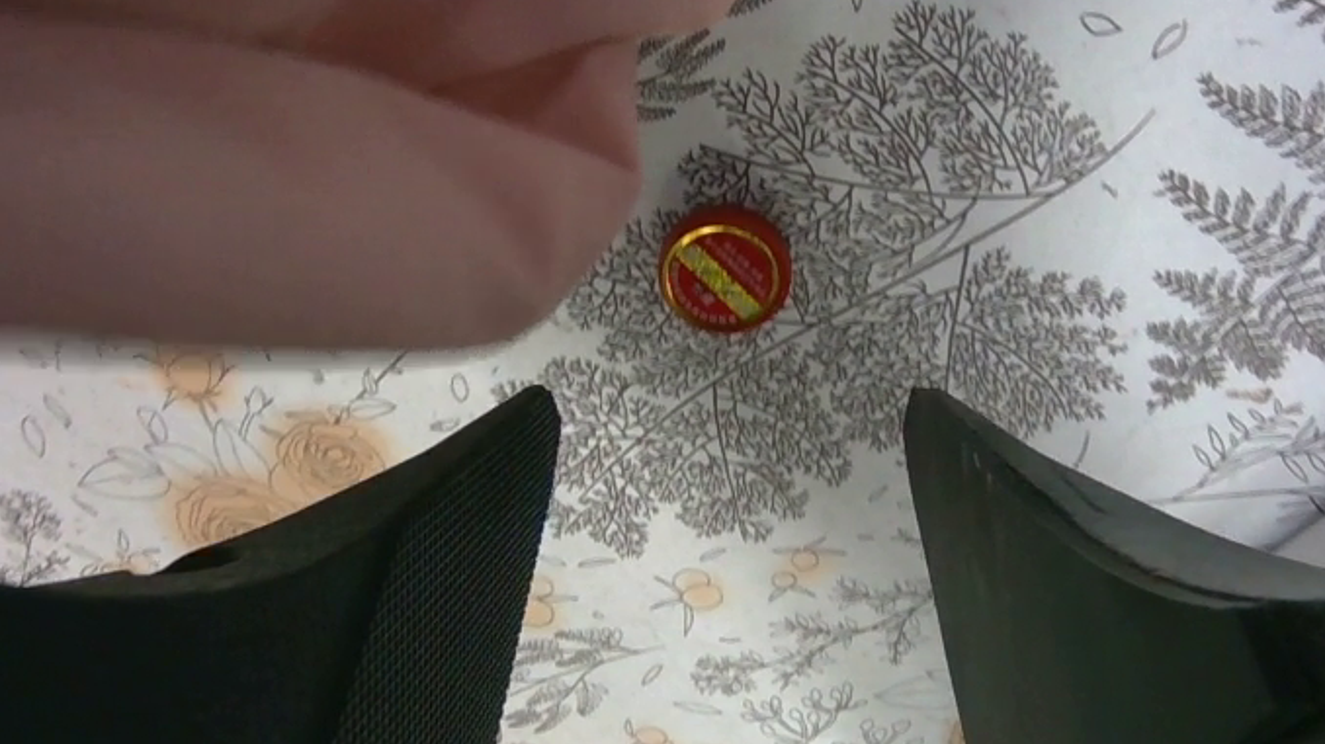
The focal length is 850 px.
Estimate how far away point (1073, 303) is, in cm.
16.9
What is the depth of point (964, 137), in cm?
15.4
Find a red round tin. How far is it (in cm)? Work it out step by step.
Location: (724, 270)
Edges: (661, 269), (790, 269)
Size in the image = 790 - 661 = 129 px
Physical size ≈ 2.5 cm
Distance from the camera = focal length × physical size / size in the image = 850 × 2.5 / 129 = 16.5 cm
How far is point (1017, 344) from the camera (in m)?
0.17
